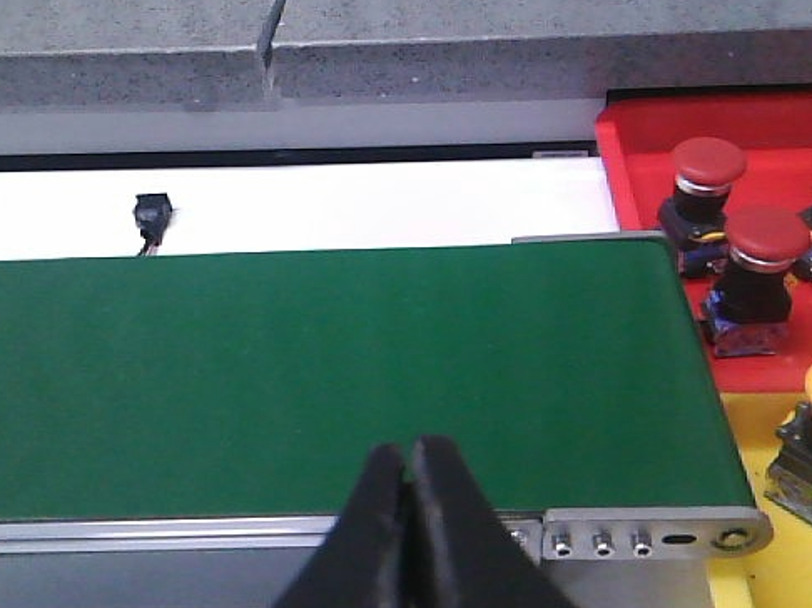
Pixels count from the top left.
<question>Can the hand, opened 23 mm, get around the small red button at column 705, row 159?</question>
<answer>No.</answer>
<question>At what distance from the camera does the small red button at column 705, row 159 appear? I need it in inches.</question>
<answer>About 17.0 in from the camera.</answer>
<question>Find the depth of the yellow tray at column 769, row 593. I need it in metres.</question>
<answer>Roughly 0.340 m.</answer>
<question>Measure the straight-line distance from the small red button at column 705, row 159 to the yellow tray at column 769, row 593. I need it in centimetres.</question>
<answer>~21.3 cm</answer>
